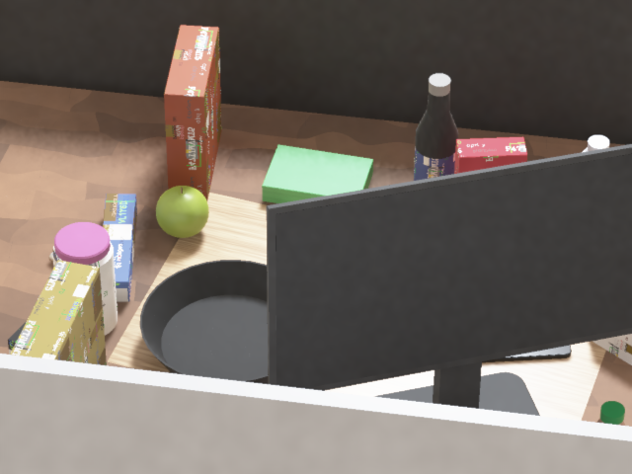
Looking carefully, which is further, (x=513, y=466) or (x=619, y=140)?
(x=619, y=140)

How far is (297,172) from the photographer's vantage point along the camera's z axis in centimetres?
344.9

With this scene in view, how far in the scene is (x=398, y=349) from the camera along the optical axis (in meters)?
2.96

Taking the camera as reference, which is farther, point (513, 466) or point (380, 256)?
point (380, 256)

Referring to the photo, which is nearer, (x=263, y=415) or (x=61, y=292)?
(x=263, y=415)

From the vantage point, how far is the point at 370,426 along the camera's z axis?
7.872ft

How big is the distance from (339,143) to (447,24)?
24.1 cm

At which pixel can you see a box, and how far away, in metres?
(121, 238), 3.327 metres

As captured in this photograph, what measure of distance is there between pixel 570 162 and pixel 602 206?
9.3 centimetres

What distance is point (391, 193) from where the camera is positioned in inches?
109.87

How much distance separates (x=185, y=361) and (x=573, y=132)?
757 millimetres

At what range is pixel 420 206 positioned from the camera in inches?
110.88

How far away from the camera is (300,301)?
112.81 inches

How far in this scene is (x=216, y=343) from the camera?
321.7 cm

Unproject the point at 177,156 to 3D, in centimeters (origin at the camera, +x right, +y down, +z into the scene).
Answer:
(-19.7, -11.4, 339.0)

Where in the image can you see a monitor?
(450, 277)

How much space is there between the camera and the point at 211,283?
328.3cm

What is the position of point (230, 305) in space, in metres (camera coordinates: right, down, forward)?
(-0.117, 0.094, 3.273)

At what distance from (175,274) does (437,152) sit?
406 mm
